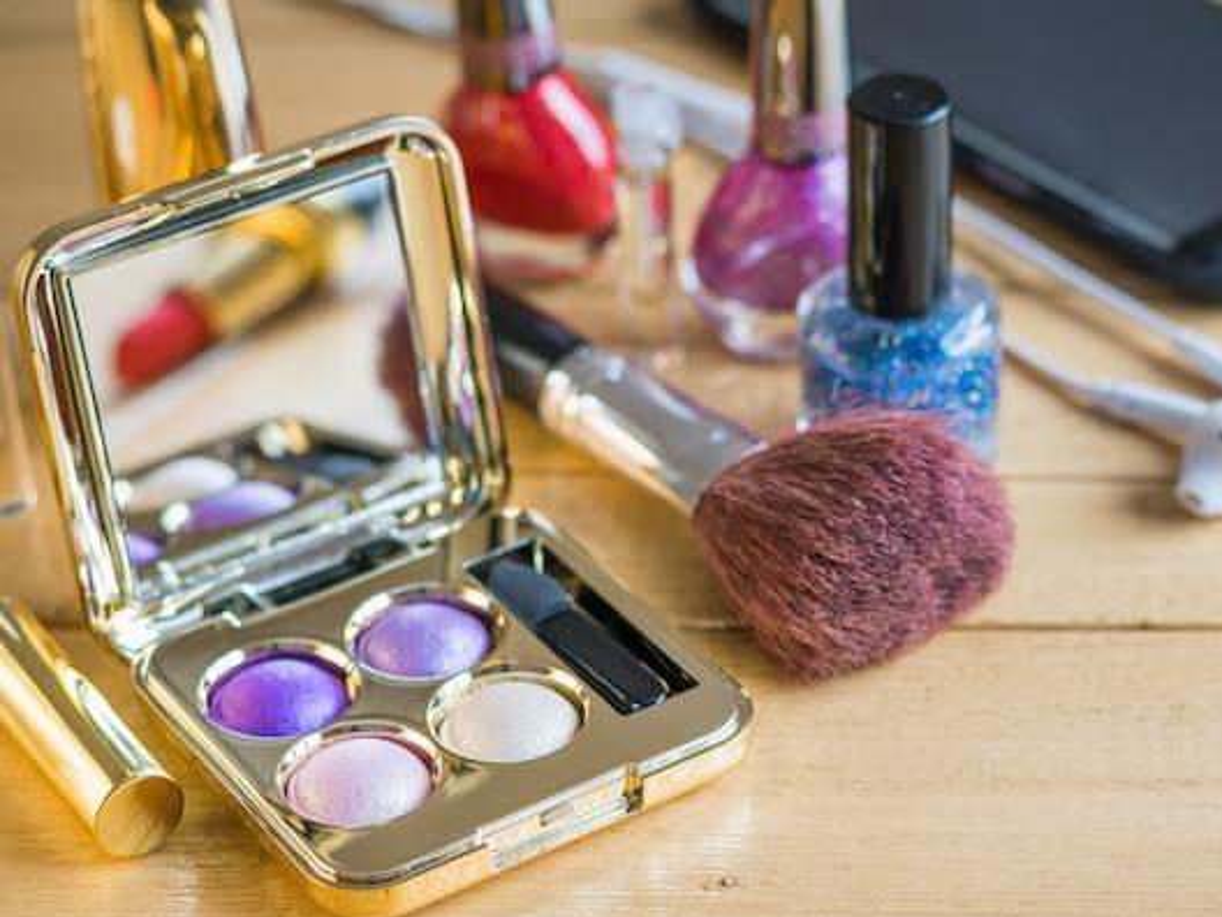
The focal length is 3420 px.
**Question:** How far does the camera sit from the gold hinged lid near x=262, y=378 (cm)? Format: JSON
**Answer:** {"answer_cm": 53.7}

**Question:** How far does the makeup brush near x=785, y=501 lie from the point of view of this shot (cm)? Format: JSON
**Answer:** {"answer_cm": 50.4}

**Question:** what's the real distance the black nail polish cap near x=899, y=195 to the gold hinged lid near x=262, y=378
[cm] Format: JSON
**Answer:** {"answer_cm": 10.4}

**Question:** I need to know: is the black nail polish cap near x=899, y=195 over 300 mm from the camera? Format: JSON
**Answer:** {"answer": true}

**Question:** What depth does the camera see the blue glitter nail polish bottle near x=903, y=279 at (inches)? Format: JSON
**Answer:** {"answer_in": 20.8}

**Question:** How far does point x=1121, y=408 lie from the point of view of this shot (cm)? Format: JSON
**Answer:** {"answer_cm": 56.8}

